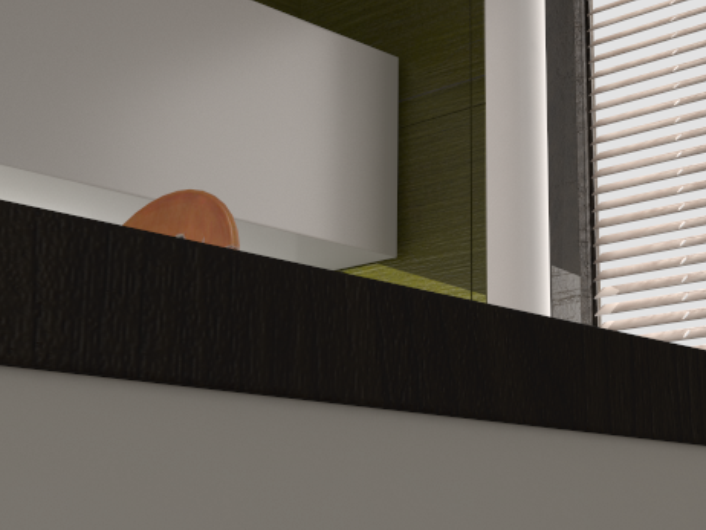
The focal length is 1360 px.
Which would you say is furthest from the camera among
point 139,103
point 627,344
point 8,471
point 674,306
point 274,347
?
point 674,306

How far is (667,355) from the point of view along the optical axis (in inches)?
28.3

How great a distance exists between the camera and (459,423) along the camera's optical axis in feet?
1.97

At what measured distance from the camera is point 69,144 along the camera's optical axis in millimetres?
2260

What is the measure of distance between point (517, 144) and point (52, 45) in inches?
37.2

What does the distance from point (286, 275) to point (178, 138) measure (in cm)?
191

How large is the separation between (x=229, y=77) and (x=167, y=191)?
275mm

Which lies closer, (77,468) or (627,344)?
(77,468)

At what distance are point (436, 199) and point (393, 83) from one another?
0.28 meters

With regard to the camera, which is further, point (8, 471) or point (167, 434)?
point (167, 434)

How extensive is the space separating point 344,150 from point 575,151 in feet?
1.51

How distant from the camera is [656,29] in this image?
11.7 metres

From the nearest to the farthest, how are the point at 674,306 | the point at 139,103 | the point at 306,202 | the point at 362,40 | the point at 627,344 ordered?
1. the point at 627,344
2. the point at 139,103
3. the point at 306,202
4. the point at 362,40
5. the point at 674,306

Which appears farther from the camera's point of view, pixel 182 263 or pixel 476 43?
pixel 476 43

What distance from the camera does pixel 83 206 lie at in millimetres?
2413

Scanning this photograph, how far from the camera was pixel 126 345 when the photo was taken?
48 cm

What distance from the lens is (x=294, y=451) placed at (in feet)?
1.75

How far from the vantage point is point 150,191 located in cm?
236

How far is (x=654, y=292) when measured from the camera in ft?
36.8

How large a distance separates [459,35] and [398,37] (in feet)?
0.59

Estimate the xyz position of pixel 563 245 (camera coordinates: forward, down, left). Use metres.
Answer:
(2.67, -0.04, -0.42)

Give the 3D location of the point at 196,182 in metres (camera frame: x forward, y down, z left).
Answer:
(2.43, -0.15, 0.27)

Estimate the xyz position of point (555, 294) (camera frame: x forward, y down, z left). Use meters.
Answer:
(2.67, 0.06, -0.40)
